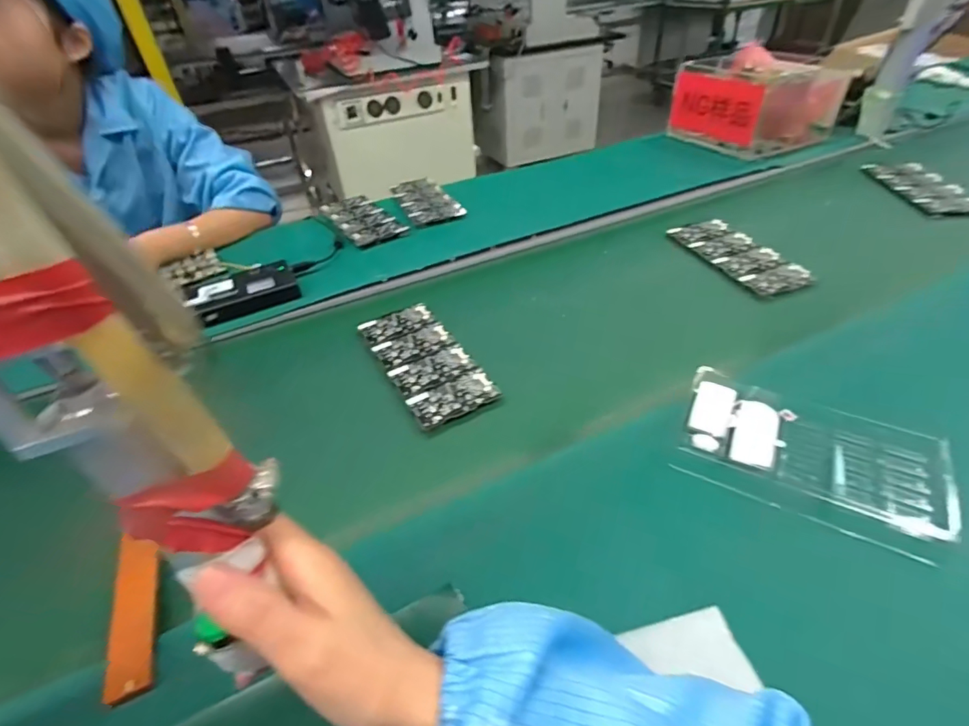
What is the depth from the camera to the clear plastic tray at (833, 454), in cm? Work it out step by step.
Opposite edges: (685, 424), (960, 509)
Physical span parallel to the image plane: about 27.4 cm
Span in the image = sqrt((960 - 685)^2 + (509 - 424)^2) = 288 px
Focal length: about 480 px
Distance from the camera = focal length * physical span / span in the image = 480 * 27.4 / 288 = 45.7 cm
